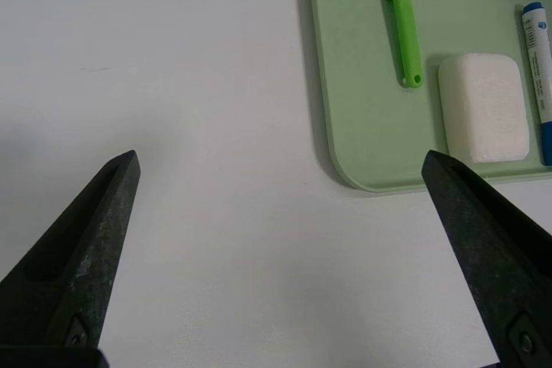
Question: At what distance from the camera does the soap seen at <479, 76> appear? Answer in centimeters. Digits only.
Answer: 28.8

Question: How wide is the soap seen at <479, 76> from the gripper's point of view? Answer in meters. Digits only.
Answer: 0.063

